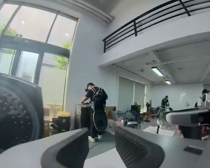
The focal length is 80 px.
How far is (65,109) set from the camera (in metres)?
2.373

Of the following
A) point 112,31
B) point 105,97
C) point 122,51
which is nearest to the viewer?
point 105,97

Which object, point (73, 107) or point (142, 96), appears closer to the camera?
point (73, 107)

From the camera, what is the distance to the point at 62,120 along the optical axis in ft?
6.472

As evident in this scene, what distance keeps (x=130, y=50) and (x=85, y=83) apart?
1844 millimetres

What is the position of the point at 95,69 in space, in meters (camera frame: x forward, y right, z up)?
(3.152, -0.377, 0.583)

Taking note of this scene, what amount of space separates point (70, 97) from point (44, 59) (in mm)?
1566

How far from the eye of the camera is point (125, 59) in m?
2.995

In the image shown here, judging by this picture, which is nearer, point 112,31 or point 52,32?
point 52,32

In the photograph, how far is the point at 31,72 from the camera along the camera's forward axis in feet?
6.623

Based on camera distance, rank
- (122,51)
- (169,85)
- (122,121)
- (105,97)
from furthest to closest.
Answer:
(169,85)
(122,121)
(122,51)
(105,97)

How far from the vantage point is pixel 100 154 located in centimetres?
49.1

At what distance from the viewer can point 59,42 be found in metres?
2.576

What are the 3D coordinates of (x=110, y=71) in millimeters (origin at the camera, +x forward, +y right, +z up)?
(3660, 270, 573)

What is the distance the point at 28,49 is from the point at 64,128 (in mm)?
2726

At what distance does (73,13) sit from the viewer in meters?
2.735

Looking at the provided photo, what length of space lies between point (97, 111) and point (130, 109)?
10.675ft

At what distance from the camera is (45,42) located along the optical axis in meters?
2.250

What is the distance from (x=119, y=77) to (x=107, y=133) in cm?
262.7

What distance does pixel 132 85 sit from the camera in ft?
15.440

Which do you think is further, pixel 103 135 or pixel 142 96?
pixel 142 96

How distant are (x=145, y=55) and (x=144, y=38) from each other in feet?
2.741

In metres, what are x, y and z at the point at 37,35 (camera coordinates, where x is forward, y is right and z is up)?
(2.086, -2.284, 1.703)
